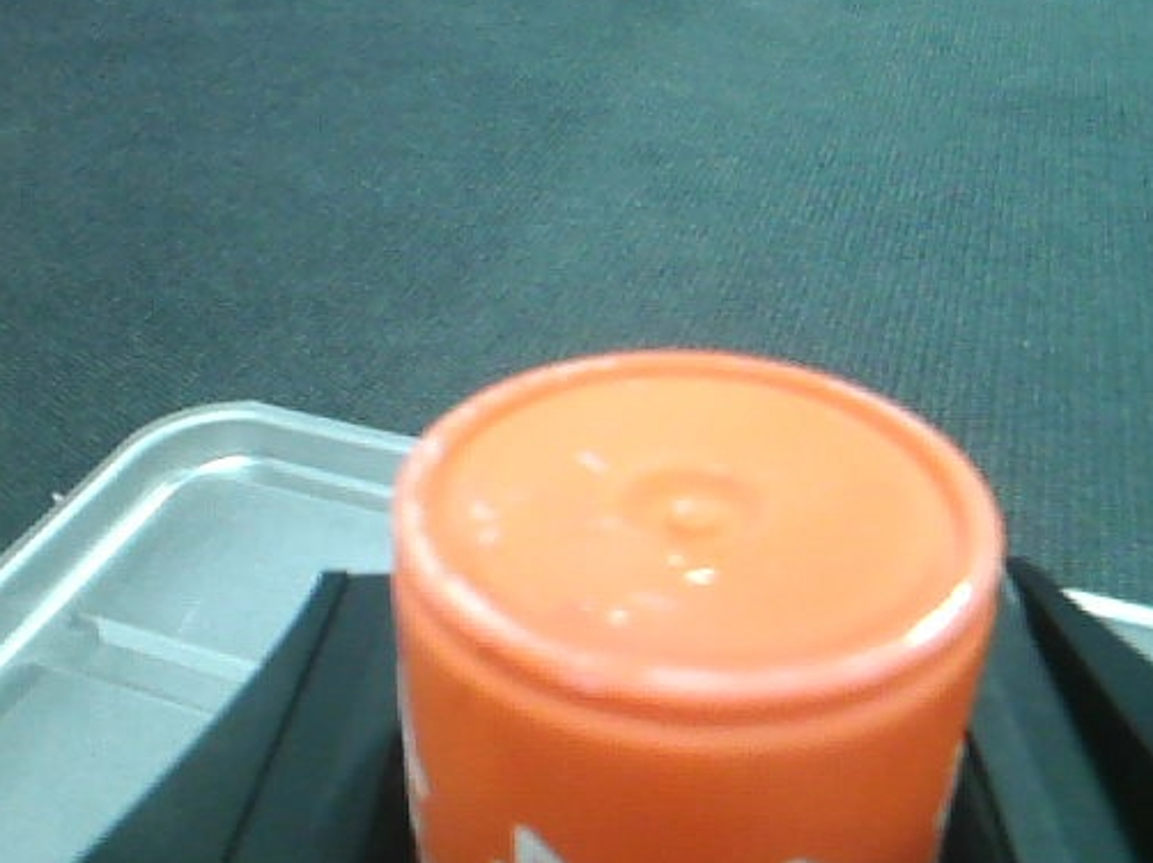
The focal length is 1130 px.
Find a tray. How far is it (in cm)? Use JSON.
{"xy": [79, 669], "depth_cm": 16.8}
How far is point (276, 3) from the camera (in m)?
0.40
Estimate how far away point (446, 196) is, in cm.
29.1
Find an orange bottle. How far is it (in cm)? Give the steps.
Position in the image: (697, 577)
Opposite edges: (400, 636), (986, 636)
Size in the image = 986 - 400 = 586 px
Actual size ~ 4.0 cm
Distance = focal length * actual size / size in the image = 1130 * 4.0 / 586 = 7.7 cm
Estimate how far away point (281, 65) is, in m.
0.35
